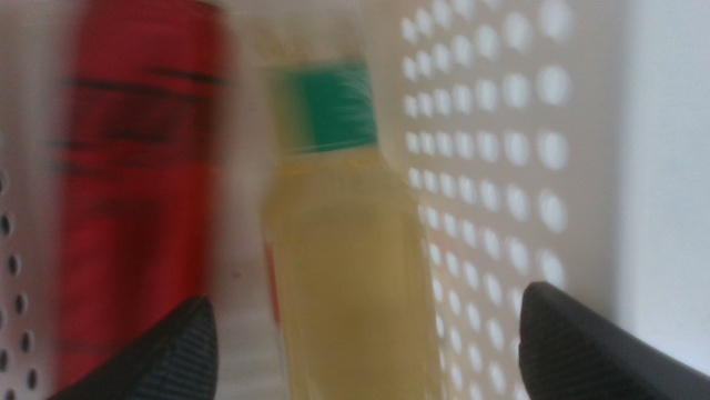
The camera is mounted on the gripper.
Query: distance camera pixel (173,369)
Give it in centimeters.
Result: approx. 9.4 centimeters
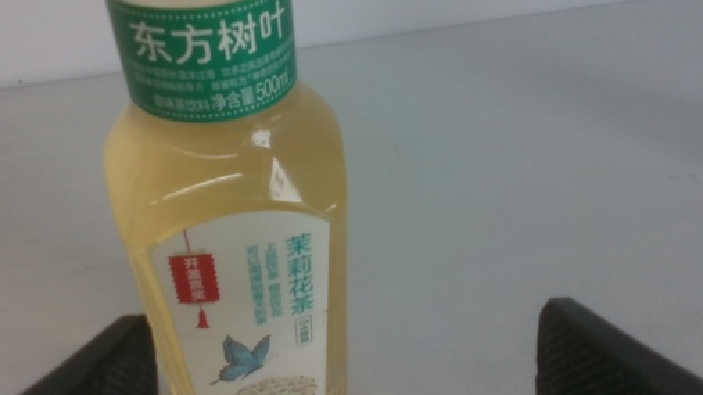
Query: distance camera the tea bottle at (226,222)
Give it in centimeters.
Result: approx. 14.4 centimeters
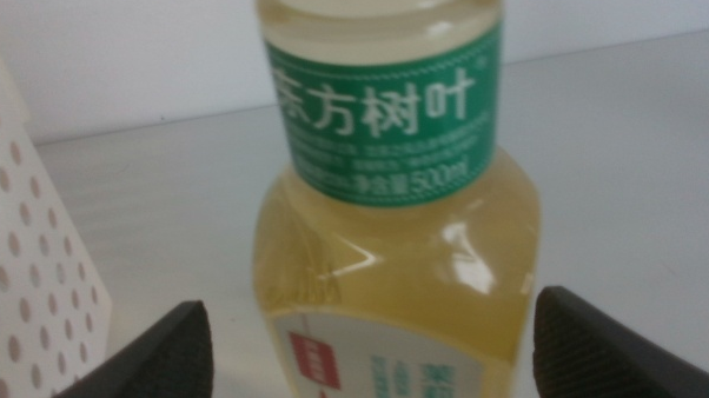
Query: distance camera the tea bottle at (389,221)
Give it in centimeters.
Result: approx. 31.6 centimeters
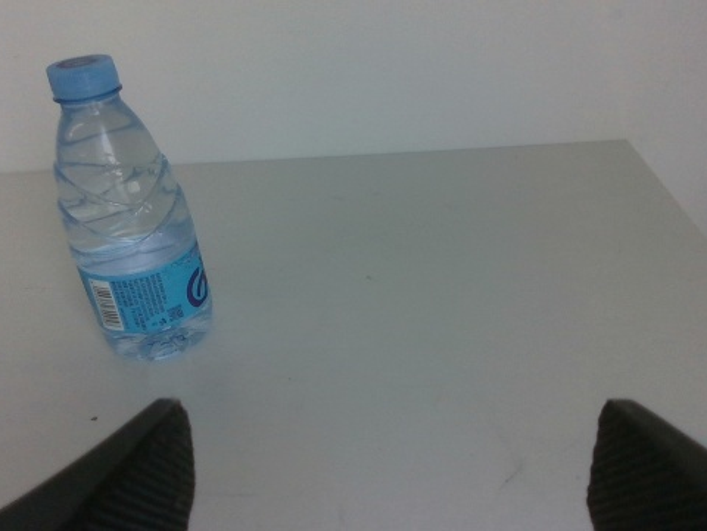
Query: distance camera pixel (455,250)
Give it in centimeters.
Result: approx. 47.8 centimeters
